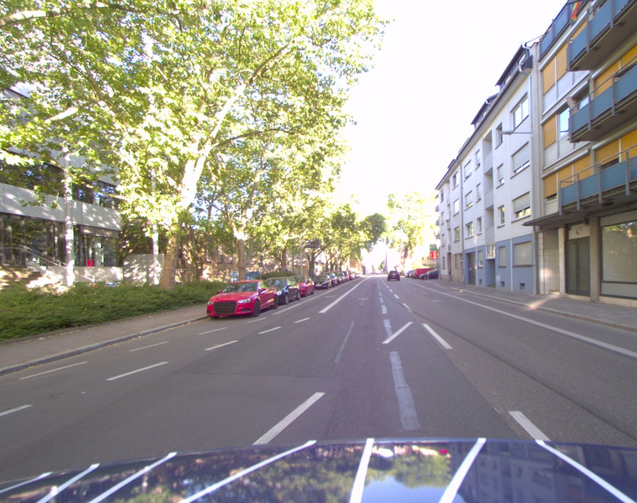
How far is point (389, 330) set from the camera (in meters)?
9.00

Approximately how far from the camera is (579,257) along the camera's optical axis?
40.6 ft

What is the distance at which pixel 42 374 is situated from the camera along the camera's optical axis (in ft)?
23.3

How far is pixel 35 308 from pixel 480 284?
86.2 feet

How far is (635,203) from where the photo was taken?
924 cm

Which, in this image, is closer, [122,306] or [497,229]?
[122,306]

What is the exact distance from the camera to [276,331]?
9.91 metres

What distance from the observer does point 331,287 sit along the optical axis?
113ft

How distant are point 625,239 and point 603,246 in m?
1.00

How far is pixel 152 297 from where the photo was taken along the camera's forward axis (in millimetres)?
14606

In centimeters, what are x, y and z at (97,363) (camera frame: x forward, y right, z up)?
(769, -454, -241)

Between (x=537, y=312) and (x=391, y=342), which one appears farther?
(x=537, y=312)

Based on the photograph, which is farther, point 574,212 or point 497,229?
point 497,229

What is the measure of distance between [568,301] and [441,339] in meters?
9.69

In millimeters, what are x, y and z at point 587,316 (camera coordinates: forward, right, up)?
(9308, 8797, -2086)

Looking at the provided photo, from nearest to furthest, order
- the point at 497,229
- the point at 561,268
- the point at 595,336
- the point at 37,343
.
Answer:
the point at 595,336 < the point at 37,343 < the point at 561,268 < the point at 497,229

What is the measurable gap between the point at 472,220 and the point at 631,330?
22.1 m

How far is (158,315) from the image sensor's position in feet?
46.4

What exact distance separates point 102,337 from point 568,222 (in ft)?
58.1

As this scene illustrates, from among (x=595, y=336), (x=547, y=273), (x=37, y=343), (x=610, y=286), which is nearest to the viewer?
(x=595, y=336)

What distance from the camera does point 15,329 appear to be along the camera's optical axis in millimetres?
9374

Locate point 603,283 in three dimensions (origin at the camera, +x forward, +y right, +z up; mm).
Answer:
(10983, 10992, -1210)

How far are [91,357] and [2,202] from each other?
19.7 metres
